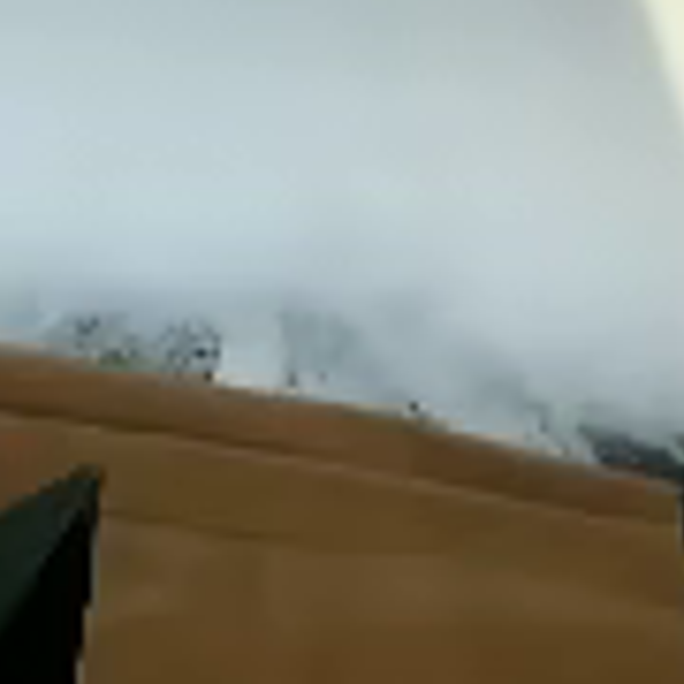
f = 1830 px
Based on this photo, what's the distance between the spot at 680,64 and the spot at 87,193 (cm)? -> 24.5 cm
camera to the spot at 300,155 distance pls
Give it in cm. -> 59.9 cm
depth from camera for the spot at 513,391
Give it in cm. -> 59.1 cm
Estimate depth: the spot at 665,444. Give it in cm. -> 60.5 cm
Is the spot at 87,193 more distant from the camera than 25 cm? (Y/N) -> Y
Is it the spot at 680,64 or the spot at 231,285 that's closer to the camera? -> the spot at 231,285
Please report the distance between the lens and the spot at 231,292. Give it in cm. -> 56.8 cm
